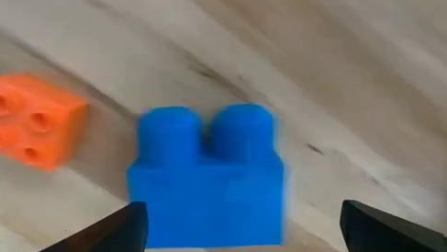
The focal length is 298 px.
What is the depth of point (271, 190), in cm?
12.6
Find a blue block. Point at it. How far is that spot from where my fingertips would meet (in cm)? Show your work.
Where the fingertips would meet: at (247, 211), depth ≈ 10.9 cm
Blue block: at (207, 190), depth ≈ 12.5 cm
Ahead = object depth - fingertip depth = 12.5 - 10.9 = 1.6 cm
Right of the fingertips ≈ -1.6 cm
Down from the fingertips ≈ -0.6 cm
Total distance = √(ahead² + right² + down²) = √(1.6² + (-1.6)² + (-0.6)²) = 2.3 cm
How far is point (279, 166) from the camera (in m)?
0.125
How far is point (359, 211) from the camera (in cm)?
9.4
